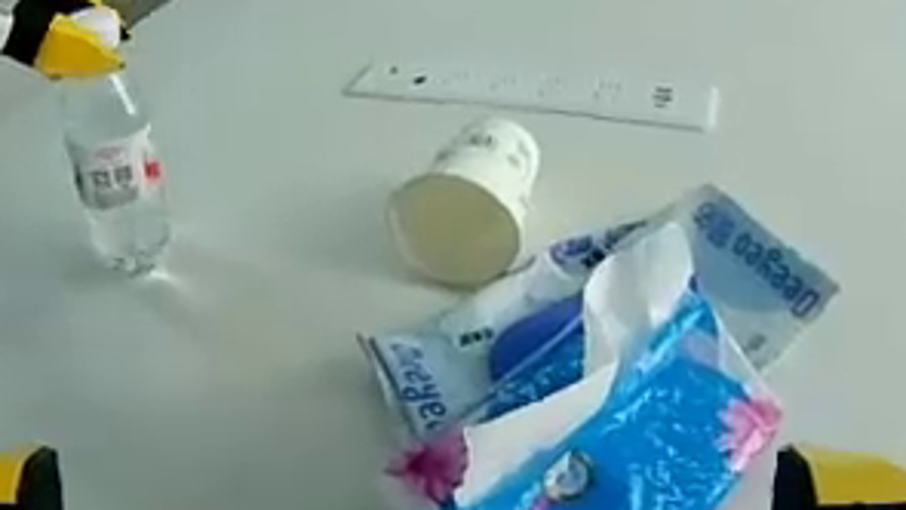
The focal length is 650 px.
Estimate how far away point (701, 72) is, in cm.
48.5
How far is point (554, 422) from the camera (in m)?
0.18
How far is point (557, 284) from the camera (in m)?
0.33
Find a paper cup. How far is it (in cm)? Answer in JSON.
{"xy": [453, 216], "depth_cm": 33.9}
